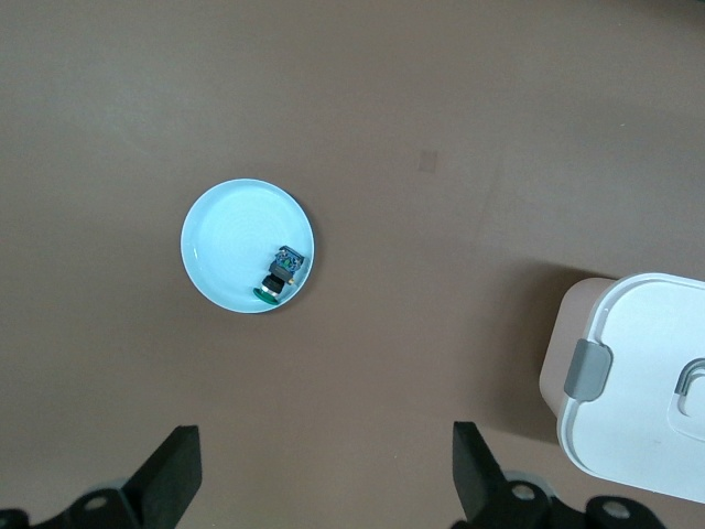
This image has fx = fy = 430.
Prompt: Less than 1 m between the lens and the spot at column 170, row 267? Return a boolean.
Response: True

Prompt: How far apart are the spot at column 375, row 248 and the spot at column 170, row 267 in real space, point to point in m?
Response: 0.295 m.

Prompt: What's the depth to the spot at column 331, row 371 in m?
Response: 0.622 m.

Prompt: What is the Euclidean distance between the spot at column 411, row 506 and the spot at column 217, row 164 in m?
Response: 0.578 m.

